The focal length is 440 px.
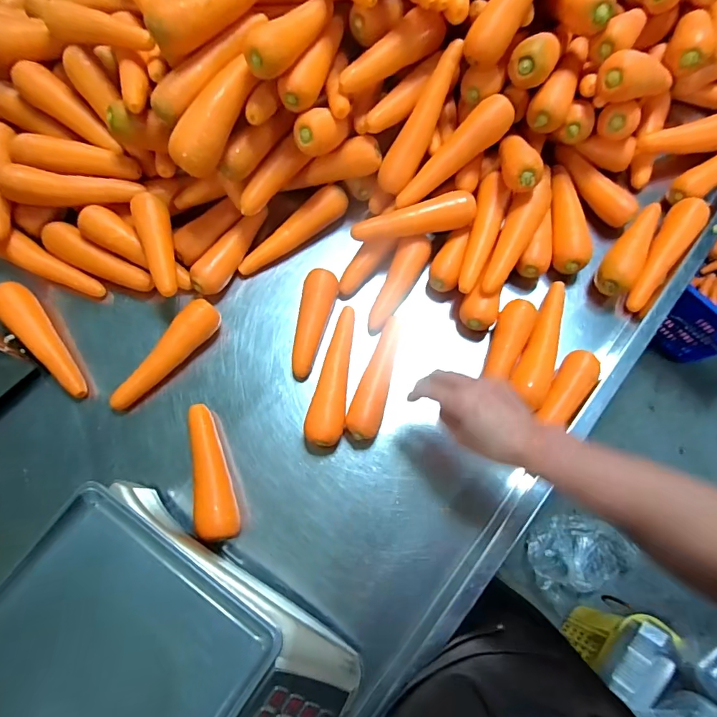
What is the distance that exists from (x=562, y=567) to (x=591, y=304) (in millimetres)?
899

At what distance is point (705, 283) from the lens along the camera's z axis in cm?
149.0

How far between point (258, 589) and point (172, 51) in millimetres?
586

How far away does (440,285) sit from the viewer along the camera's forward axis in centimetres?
59.3

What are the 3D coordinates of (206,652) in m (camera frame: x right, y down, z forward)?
(-0.135, 0.262, 0.371)

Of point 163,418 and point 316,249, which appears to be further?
point 316,249

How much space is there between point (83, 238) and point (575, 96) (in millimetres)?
686

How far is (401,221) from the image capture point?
0.573m

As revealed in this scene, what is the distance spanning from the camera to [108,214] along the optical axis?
0.593 metres

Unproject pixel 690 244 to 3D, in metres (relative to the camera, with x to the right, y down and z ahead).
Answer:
(0.454, -0.154, 0.605)

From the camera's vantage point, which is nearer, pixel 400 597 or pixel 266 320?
pixel 400 597

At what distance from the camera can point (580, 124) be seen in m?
0.606

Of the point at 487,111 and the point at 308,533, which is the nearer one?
the point at 308,533

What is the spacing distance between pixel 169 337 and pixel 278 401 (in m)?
0.154

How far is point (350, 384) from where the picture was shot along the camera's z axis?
1.847ft

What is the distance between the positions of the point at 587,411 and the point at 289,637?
41.6 centimetres

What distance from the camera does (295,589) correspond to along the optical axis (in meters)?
0.495

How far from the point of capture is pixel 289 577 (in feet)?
1.636

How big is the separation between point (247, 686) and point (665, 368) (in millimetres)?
1508

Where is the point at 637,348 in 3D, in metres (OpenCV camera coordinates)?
(0.355, -0.011, 0.555)

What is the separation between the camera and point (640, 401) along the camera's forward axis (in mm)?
1359
